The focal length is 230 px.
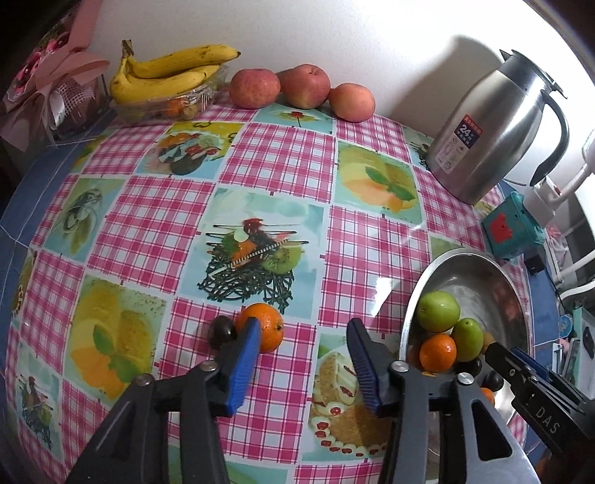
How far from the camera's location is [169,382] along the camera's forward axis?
66mm

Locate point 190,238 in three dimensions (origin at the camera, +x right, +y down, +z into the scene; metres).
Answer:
(-0.103, -0.023, 0.194)

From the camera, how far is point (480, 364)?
16.3 centimetres

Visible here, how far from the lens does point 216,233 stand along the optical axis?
0.20 m

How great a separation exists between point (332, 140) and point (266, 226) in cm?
16.4

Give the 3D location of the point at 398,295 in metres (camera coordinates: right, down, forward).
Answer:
(0.093, 0.031, 0.205)

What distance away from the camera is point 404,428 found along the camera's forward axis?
0.150ft

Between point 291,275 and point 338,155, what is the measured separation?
0.17 metres

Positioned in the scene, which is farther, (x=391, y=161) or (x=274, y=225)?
(x=391, y=161)

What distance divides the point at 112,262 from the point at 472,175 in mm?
461

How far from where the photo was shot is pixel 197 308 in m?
0.17

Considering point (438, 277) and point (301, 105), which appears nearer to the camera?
point (438, 277)

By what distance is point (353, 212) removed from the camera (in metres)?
0.23

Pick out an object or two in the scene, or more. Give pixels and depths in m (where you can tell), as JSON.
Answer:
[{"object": "loose orange", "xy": [265, 325]}, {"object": "small dark fruit", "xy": [221, 331], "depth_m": 0.148}]

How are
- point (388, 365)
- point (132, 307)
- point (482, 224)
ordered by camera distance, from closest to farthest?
point (388, 365) → point (132, 307) → point (482, 224)

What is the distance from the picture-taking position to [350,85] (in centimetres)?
26.8

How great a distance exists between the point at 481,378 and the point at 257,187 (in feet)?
1.11

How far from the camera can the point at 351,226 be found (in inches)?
8.92
